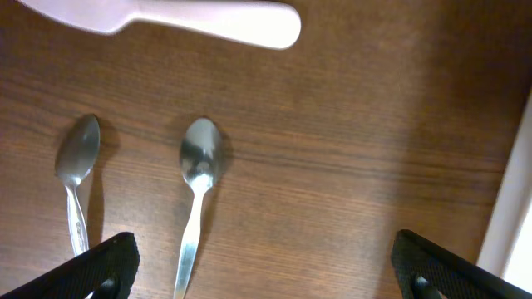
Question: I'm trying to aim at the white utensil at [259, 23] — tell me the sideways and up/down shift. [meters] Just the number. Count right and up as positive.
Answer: (-0.004, +0.069)

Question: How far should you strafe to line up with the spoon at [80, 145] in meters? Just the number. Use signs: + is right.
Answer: -0.112

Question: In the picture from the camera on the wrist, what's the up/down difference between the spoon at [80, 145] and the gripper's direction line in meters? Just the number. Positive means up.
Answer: +0.003

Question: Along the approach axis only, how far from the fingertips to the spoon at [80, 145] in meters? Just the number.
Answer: 0.075

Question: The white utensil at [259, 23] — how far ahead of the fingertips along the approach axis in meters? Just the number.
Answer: 0.097

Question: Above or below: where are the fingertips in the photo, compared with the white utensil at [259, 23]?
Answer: below

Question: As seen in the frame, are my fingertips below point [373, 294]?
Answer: no

